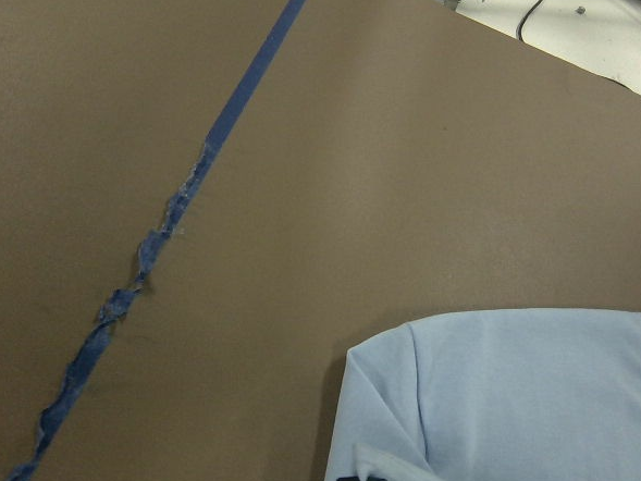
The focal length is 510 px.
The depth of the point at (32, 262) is 224 millimetres.
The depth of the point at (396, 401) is 226 millimetres.
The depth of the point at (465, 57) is 356 millimetres.
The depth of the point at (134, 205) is 247 millimetres.
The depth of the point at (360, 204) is 279 millimetres.
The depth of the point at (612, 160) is 343 millimetres.
